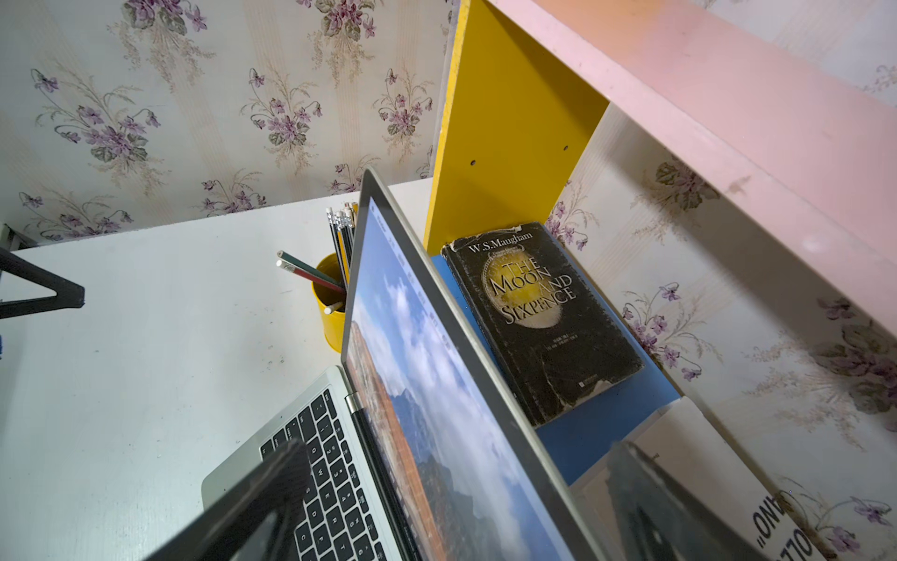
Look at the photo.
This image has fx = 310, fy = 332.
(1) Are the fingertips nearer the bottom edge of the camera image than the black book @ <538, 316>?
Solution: yes
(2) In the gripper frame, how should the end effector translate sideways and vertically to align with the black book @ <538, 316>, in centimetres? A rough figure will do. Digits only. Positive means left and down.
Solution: [-10, 11]
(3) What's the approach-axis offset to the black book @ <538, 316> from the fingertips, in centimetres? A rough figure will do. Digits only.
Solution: 24
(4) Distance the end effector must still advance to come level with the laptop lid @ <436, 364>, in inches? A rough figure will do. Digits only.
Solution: 2
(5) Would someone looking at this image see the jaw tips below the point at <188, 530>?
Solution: no
